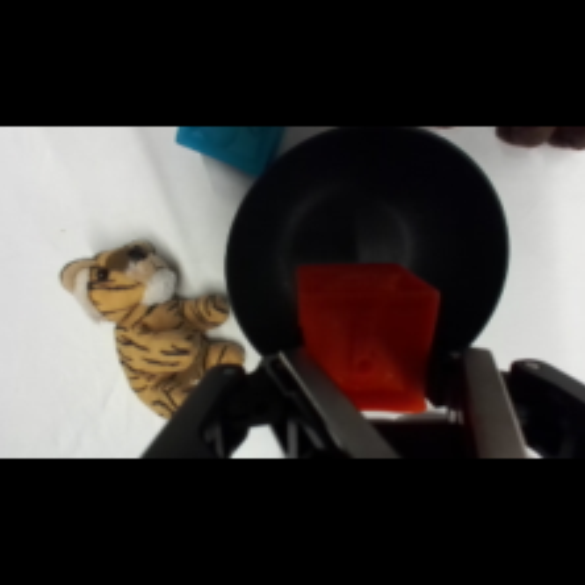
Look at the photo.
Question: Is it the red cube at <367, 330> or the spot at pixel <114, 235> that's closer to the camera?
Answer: red cube at <367, 330>

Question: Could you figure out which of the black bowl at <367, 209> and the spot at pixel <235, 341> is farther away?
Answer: spot at pixel <235, 341>

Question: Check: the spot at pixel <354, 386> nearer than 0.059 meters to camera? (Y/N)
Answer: N.

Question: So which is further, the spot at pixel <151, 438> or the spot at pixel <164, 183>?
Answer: spot at pixel <151, 438>

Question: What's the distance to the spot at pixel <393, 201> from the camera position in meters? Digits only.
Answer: 0.240

